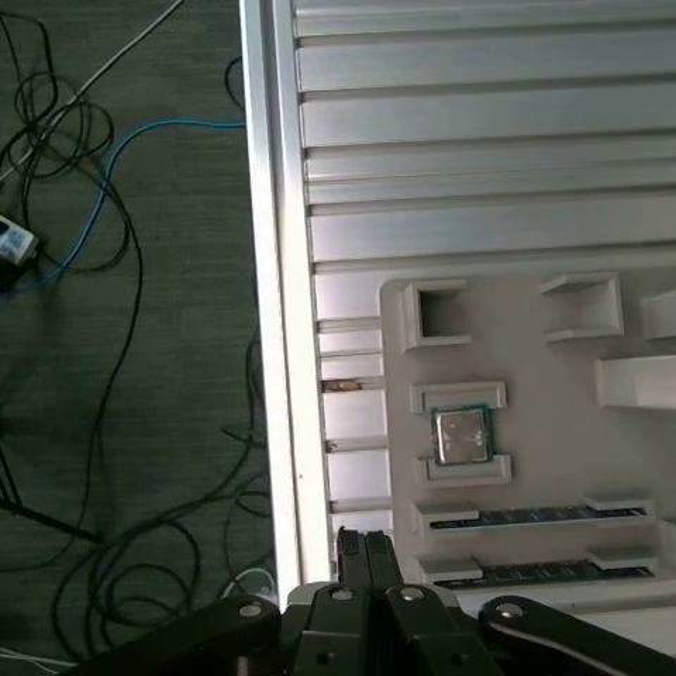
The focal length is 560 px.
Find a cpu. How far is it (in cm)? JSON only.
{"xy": [461, 434], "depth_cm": 35.2}
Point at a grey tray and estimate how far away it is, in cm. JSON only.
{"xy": [552, 409], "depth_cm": 36.7}
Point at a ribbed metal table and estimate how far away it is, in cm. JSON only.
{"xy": [510, 141], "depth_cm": 38.4}
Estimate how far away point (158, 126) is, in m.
1.245
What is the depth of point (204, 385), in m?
1.223
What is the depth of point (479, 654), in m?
0.088
